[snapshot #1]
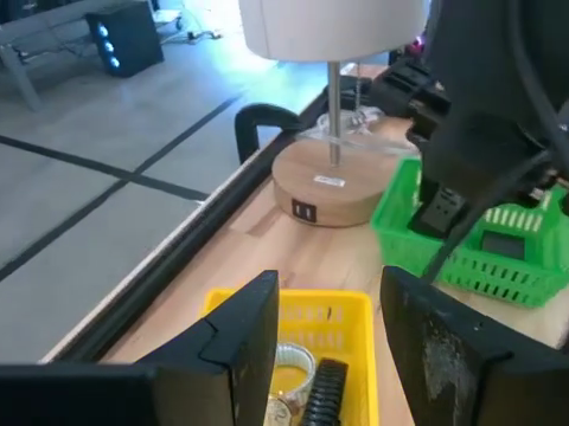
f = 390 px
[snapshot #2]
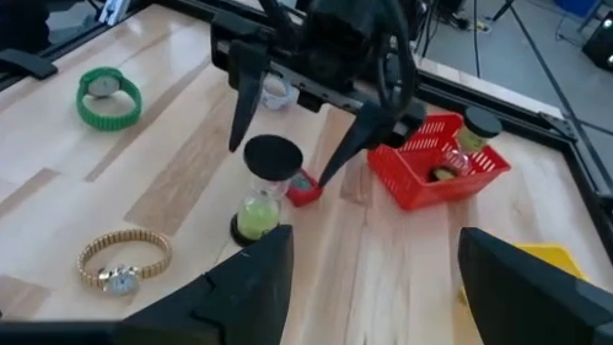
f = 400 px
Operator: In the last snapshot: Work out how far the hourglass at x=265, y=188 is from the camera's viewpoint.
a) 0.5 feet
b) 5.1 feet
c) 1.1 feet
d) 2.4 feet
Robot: c
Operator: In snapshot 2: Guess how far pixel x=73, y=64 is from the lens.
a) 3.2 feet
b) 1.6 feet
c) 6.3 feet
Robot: b
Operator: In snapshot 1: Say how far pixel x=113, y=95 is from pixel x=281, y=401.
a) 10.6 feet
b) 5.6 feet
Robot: a
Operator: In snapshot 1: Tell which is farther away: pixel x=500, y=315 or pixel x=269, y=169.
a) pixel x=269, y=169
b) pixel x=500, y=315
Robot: a
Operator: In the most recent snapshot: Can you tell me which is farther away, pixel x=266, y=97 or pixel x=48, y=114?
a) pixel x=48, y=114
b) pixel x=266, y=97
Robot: b
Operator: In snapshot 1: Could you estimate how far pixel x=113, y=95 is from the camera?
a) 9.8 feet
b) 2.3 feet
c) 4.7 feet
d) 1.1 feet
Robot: a
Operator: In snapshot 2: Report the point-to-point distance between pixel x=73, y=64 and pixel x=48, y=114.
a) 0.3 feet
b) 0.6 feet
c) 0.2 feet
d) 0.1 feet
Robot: a
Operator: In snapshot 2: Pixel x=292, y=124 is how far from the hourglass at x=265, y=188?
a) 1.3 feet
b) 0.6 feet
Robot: b
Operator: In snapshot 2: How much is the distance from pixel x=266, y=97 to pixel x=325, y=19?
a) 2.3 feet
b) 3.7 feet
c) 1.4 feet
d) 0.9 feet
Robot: d
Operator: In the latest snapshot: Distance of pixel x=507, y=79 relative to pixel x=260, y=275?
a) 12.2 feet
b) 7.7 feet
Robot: a
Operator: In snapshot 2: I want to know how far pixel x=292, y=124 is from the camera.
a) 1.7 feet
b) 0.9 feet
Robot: a
